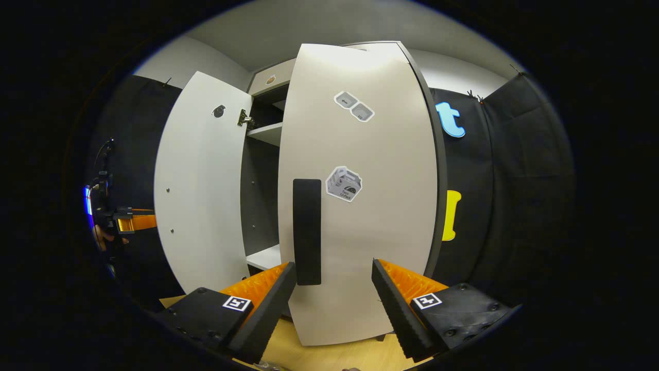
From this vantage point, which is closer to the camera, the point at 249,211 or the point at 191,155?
the point at 191,155

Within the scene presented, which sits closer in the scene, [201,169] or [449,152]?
[201,169]

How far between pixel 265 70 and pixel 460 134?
1.023 metres

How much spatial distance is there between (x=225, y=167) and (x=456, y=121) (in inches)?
45.36

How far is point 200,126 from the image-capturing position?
27.5 cm

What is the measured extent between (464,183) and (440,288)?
0.905m

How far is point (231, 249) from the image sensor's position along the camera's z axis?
1.236ft

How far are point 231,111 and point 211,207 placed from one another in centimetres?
30.5

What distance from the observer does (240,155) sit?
414mm

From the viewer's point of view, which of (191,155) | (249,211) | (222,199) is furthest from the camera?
(249,211)

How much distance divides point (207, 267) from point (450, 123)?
1286mm

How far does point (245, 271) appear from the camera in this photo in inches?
16.32

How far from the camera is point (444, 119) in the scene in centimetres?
71.7

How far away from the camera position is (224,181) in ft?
1.208

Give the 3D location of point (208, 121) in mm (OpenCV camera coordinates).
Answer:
(-307, -194, 294)

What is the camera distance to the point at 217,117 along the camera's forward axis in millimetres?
318

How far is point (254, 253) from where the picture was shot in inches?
18.25

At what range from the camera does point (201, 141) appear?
289 millimetres

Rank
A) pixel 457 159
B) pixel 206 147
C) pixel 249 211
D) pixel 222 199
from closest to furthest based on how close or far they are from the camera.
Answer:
1. pixel 206 147
2. pixel 222 199
3. pixel 249 211
4. pixel 457 159

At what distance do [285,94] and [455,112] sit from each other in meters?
0.981

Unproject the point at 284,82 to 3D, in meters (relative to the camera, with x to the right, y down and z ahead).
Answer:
(-0.132, -0.351, 0.369)

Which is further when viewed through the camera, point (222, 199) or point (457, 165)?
point (457, 165)

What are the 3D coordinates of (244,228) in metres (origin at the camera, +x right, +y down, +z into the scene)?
(-0.260, 0.134, 0.435)
